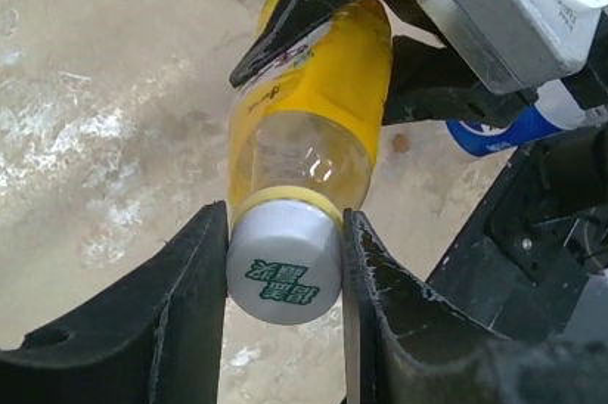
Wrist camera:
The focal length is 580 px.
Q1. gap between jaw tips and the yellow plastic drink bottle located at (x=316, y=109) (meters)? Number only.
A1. 0.042

